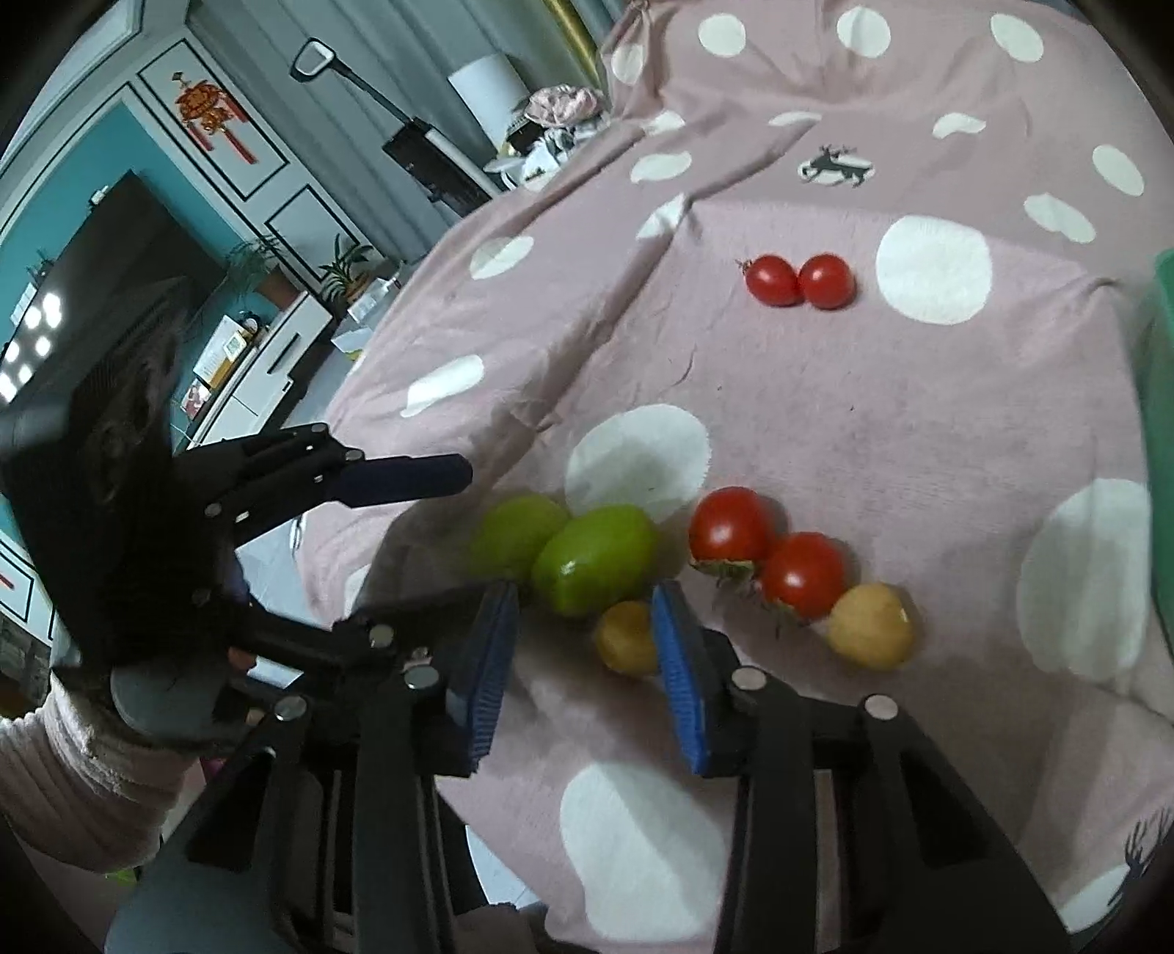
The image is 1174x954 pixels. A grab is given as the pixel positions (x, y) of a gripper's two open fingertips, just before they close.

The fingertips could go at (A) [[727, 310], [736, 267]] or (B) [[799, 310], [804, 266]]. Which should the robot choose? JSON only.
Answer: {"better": "B", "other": "slips"}

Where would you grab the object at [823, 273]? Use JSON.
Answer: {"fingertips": [[790, 310], [793, 264]]}

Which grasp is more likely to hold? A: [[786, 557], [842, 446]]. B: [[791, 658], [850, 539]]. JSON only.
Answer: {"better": "B", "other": "finger_hits_object"}

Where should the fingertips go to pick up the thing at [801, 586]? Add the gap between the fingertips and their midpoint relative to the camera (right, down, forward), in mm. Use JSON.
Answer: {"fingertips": [[761, 647], [839, 525]], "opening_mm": 50, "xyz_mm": [70, 34, 134]}

